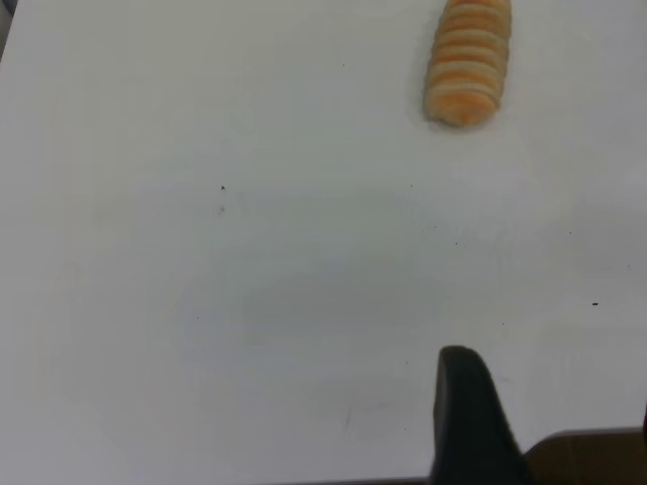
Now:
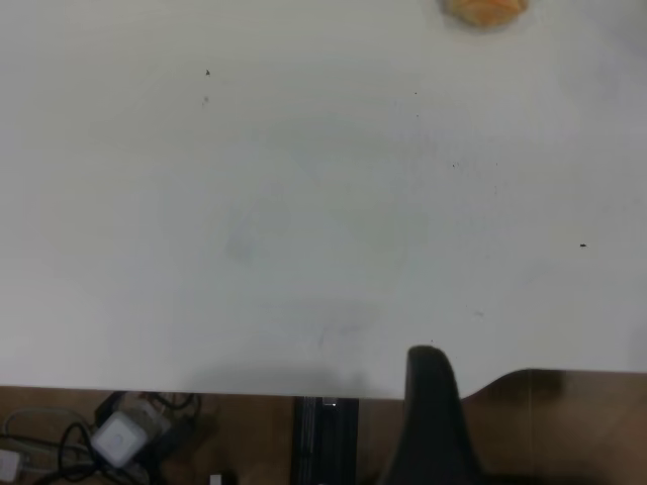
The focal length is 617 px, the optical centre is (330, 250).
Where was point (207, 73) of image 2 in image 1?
[223, 188]
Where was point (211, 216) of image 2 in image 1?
[230, 311]
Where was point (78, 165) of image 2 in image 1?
[104, 277]
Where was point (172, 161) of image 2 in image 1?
[191, 265]
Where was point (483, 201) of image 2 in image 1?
[490, 273]
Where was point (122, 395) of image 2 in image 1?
out of view
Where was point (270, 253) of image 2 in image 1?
[288, 339]
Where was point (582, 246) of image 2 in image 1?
[595, 305]
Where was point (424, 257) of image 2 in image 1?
[440, 329]
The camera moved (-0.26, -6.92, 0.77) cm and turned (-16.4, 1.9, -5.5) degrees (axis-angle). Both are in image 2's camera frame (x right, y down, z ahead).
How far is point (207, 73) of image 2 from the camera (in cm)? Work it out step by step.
Match in image 1: (223, 188)
Lens distortion: small
With the camera's turn undone = (223, 188) rotated by (16.4, -1.9, 5.5) degrees = (209, -14)
Disparity in y = -14 - 73 = -87 px
Pixels from centre = -14 - 250 = -264 px
Depth = (focal length × move down - pixels from centre × move ahead) / disparity = (617 × (-6.92) - (-264) × 0.77) / (-87) = (-4269.64 - (-203.28)) / (-87) = -4066.36 / (-87) = 46.7 cm
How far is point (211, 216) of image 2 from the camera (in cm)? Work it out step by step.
Match in image 1: (230, 311)
Lens distortion: small
With the camera's turn undone = (230, 311) rotated by (16.4, -1.9, 5.5) degrees = (210, 122)
Disparity in y = 122 - 216 = -94 px
Pixels from centre = 122 - 250 = -128 px
Depth = (focal length × move down - pixels from centre × move ahead) / disparity = (617 × (-6.92) - (-128) × 0.77) / (-94) = (-4269.64 - (-98.56)) / (-94) = -4171.08 / (-94) = 44.4 cm
